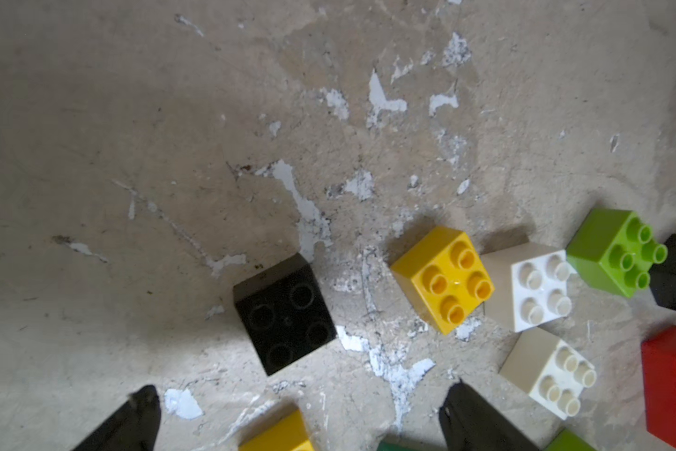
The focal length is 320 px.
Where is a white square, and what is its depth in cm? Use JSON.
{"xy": [545, 367], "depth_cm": 15.8}
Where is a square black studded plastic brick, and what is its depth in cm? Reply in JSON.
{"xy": [279, 303], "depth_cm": 12.0}
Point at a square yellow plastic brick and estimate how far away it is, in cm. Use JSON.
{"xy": [445, 281], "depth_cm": 13.3}
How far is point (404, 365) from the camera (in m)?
0.16
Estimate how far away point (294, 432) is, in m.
0.14
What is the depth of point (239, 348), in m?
0.14
